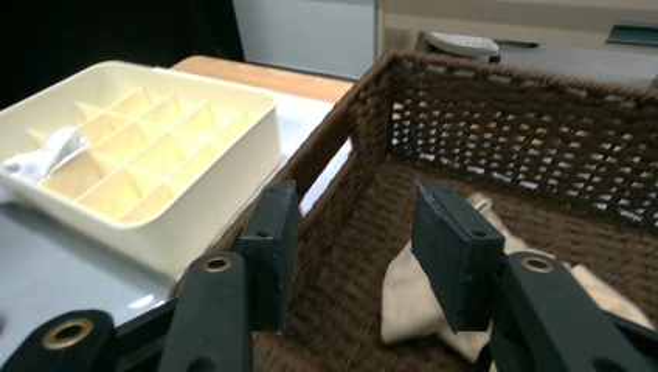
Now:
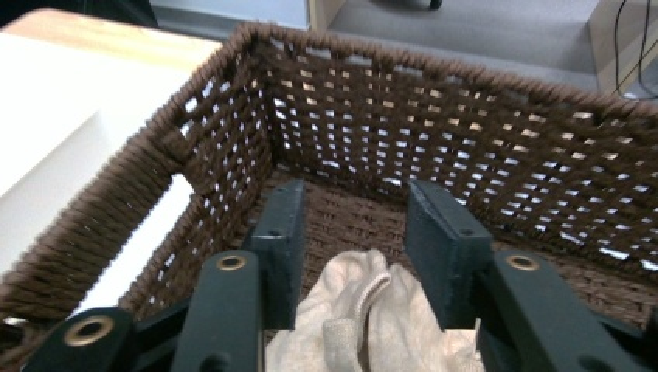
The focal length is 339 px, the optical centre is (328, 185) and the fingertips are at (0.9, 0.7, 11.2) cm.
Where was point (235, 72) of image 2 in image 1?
[380, 79]
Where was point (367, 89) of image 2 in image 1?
[467, 92]
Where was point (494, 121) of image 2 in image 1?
[561, 112]
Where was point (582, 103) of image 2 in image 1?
[626, 94]
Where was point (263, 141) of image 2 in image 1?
[383, 133]
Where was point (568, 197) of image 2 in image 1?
[623, 174]
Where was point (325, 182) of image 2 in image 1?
[423, 169]
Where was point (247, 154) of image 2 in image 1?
[376, 138]
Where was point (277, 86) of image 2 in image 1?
[400, 93]
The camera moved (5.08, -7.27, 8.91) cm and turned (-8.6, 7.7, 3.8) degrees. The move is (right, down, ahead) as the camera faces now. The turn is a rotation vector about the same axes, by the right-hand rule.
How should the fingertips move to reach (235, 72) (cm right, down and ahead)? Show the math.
Same point in image 1: (380, 79)
Lens distortion: small
Corrected for the turn = (380, 79) rotated by (8.6, -7.7, -3.8) degrees = (327, 19)
Parallax in x = 327 − 235 = 92 px
Pixels from centre = 327 − 328 = -1 px
Depth = (focal length × move right − pixels from centre × move ahead) / parallax = (339 × 5.08 − (-1) × 8.91) / 92 = (1722.12 − (-8.91)) / 92 = 1731.03 / 92 = 18.8 cm
Right of the camera = (x − centre x) × depth / focal length = (235 − 328) × 18.8 / 339 = -5.2 cm
Down from the camera = (y − centre y) × depth / focal length = (72 − 185) × 18.8 / 339 = -6.3 cm
Offset = (right, down, depth) − fingertips = (-5.2, -6.3, 18.8) − (0.9, 0.7, 11.2) = (-6.1, -7.0, 7.6) cm
Between the fingers? no
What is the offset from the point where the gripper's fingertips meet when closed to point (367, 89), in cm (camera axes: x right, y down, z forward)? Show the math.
Same point in image 1: (467, 92)
Lens distortion: small
Corrected for the turn = (467, 92) rotated by (8.6, -7.7, -3.8) degrees = (414, 32)
Parallax in y = 32 − 89 = -57 px
Pixels from centre = 32 − 185 = -153 px
Depth = (focal length × move down − pixels from centre × move ahead) / parallax = (339 × (-7.27) − (-153) × 8.91) / (-57) = (-2464.53 − (-1363.23)) / (-57) = -1101.3 / (-57) = 19.3 cm
Right of the camera = (x − centre x) × depth / focal length = (367 − 328) × 19.3 / 339 = 2.2 cm
Down from the camera = (y − centre y) × depth / focal length = (89 − 185) × 19.3 / 339 = -5.5 cm
Offset = (right, down, depth) − fingertips = (2.2, -5.5, 19.3) − (0.9, 0.7, 11.2) = (1.3, -6.2, 8.1) cm
Between the fingers? no
